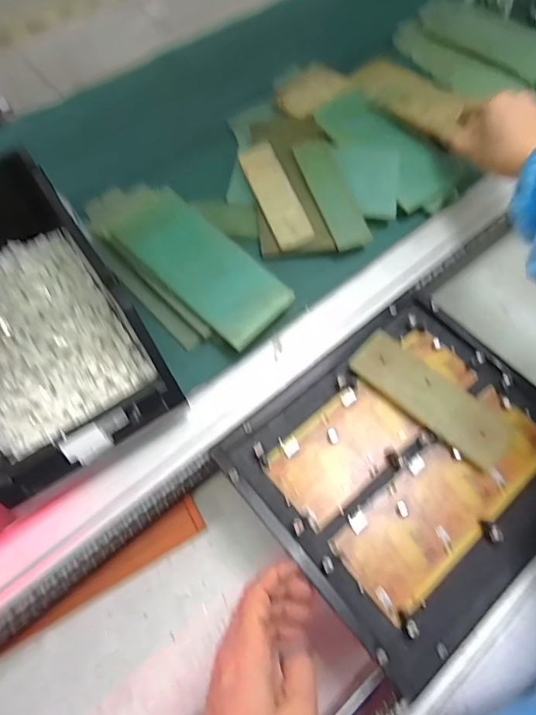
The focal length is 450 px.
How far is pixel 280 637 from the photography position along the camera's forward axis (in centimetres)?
35.5

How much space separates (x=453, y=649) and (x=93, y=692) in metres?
0.317

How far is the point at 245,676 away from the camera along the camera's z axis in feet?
0.913

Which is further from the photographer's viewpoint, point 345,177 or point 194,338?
point 345,177

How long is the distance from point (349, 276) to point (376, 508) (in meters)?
0.236

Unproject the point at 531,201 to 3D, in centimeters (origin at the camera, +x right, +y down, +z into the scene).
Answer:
(22.5, -13.3, 38.6)

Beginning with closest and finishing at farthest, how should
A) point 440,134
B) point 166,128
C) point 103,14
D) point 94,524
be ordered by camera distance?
point 94,524
point 440,134
point 166,128
point 103,14

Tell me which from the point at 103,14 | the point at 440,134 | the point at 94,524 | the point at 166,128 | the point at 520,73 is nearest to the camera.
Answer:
the point at 94,524

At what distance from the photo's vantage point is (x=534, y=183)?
1.248 feet

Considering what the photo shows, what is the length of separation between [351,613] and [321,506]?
81 mm

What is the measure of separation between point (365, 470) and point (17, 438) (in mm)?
291

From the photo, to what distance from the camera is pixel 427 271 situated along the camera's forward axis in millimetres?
493

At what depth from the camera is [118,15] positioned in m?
1.809

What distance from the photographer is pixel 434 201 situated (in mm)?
515

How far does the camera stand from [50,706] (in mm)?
404

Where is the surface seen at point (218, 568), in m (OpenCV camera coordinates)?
(-0.051, 0.214, 0.459)

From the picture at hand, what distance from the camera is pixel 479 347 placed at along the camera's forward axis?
44.7 cm

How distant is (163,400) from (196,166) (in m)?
0.537

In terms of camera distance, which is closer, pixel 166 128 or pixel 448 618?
pixel 448 618

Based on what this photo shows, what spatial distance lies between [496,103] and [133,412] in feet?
1.455

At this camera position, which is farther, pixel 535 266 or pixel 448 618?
pixel 535 266

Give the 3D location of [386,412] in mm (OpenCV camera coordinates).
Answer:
(109, 51, 416)

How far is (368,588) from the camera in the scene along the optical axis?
1.155 ft
